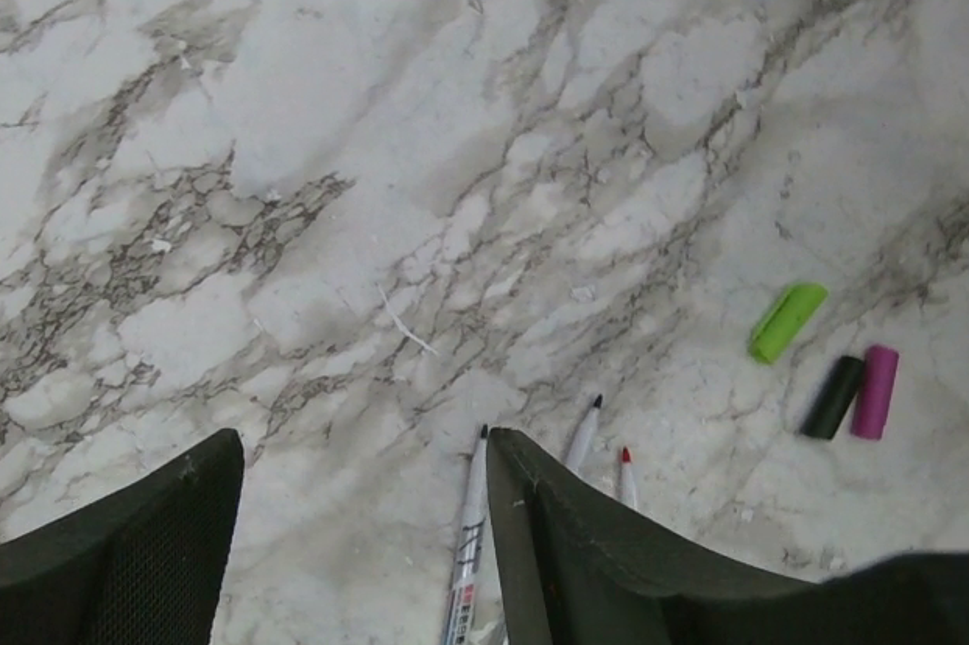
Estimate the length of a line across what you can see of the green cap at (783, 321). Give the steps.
Physical span ~ 4.3 cm
Edge pixels: (754, 358), (813, 284)
Span in pixels = sqrt((813 - 754)**2 + (358 - 284)**2) = 95 px
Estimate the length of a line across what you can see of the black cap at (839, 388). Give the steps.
Physical span ~ 4.0 cm
Edge pixels: (815, 437), (855, 357)
Span in pixels = sqrt((855 - 815)**2 + (437 - 357)**2) = 89 px
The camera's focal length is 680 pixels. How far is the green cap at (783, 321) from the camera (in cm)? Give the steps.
Distance = focal length * physical span / span in pixels = 680 * 4.3 / 95 = 30.8 cm
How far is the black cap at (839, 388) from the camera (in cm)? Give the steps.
Distance = focal length * physical span / span in pixels = 680 * 4.0 / 89 = 30.6 cm
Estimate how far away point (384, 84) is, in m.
0.31
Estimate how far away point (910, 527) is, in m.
0.30
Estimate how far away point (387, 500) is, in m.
0.30
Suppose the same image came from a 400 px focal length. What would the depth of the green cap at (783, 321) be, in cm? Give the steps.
Distance = focal length * physical span / span in pixels = 400 * 4.3 / 95 = 18.1 cm
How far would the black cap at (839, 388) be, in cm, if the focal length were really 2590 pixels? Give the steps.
Distance = focal length * physical span / span in pixels = 2590 * 4.0 / 89 = 116.4 cm
